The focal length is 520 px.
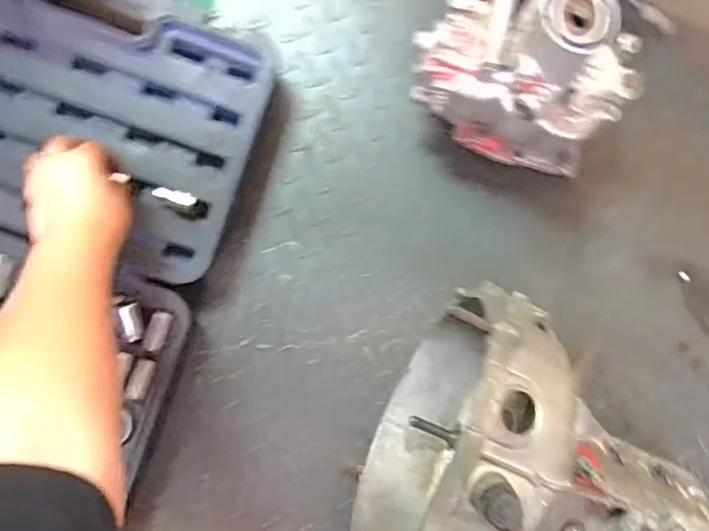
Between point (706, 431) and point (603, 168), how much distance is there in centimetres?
35.1

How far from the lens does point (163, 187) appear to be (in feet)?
1.904

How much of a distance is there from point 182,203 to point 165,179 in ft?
0.131

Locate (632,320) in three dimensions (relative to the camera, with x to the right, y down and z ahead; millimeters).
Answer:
(347, 67, 594)

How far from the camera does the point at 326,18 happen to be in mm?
637

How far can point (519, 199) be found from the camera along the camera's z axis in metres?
0.607

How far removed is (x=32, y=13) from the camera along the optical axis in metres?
0.625

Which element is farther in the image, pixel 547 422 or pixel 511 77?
pixel 511 77

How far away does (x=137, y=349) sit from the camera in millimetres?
564

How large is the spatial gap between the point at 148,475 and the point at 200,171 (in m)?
0.334

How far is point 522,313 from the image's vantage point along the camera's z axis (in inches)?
16.86

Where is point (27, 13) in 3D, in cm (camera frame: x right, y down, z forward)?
(-32.3, -24.8, 62.6)

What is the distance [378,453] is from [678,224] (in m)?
0.466

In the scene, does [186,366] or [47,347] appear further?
[186,366]

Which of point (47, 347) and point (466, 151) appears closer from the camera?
point (47, 347)

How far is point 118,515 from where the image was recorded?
28.1 cm

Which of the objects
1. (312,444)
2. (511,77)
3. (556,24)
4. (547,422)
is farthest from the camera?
(312,444)

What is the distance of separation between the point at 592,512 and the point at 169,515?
0.451 m

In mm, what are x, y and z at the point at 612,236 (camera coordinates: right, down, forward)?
(320, -35, 606)

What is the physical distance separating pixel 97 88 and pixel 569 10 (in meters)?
0.480

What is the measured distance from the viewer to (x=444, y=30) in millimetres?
520

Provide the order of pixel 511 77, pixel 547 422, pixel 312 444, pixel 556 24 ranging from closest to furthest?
pixel 547 422
pixel 556 24
pixel 511 77
pixel 312 444

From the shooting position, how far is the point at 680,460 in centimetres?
56.7
